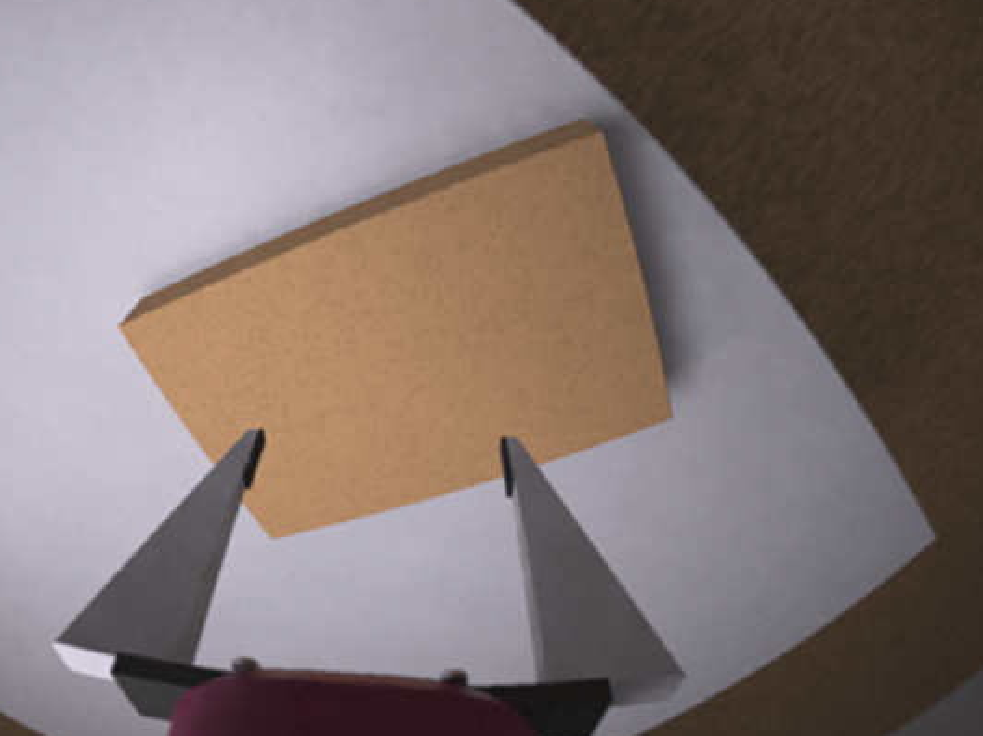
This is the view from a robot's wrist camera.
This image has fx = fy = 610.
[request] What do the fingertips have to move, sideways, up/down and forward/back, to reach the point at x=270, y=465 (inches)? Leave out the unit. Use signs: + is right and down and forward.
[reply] [-2.9, 4.6, 4.6]
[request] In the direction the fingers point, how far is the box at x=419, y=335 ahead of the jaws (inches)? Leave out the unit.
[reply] 4.7
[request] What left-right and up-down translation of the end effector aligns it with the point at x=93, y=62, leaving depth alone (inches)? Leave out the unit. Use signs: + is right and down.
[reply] [-6.1, -4.2]
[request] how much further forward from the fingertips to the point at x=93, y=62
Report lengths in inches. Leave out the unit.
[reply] 5.9
